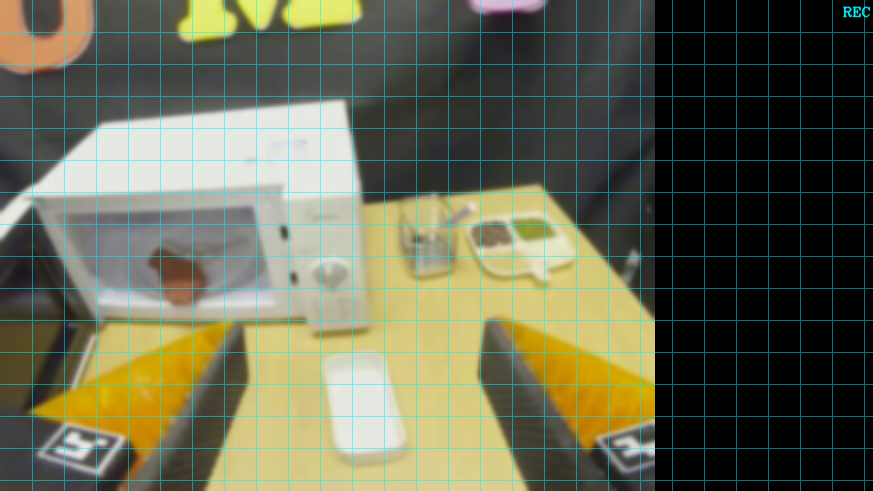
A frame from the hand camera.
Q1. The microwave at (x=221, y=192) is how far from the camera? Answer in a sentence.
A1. Relative to the camera, the microwave at (x=221, y=192) sits at a depth of 51.6 centimeters.

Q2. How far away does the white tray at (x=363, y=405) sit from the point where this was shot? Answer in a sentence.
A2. The depth of the white tray at (x=363, y=405) is 53.3 centimeters.

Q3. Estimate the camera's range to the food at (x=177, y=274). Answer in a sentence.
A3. Looking through the camera, the food at (x=177, y=274) is about 70.1 centimeters away.

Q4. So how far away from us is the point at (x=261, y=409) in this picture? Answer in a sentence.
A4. The camera is separated from the point at (x=261, y=409) by 55.8 centimeters.

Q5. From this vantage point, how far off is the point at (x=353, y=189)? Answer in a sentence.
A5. The distance from the camera to the point at (x=353, y=189) is 49.9 centimeters.

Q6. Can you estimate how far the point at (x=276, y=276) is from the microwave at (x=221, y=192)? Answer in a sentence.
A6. The straight-line distance between the microwave at (x=221, y=192) and the point at (x=276, y=276) is 15.6 centimeters.

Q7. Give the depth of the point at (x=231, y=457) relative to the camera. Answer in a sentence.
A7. Seen from the camera, the point at (x=231, y=457) lies at a depth of 49.7 centimeters.

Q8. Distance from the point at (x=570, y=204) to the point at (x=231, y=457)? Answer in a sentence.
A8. In the real scene, the point at (x=231, y=457) and the point at (x=570, y=204) are separated by 97.6 centimeters, point to point.

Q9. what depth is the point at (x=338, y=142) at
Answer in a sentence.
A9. From the viewpoint of this photo, the point at (x=338, y=142) is 60.1 centimeters away.

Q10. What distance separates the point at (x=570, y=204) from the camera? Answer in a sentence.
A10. The depth of the point at (x=570, y=204) is 105.6 centimeters.

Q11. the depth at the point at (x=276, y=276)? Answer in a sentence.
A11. The photo places the point at (x=276, y=276) at a depth of 61.4 centimeters.

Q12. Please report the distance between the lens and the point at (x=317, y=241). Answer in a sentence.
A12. The point at (x=317, y=241) appears at a camera distance of 53.7 centimeters.

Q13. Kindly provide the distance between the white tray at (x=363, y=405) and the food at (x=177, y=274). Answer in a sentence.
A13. The white tray at (x=363, y=405) and the food at (x=177, y=274) sit about 35.3 centimeters from each other.

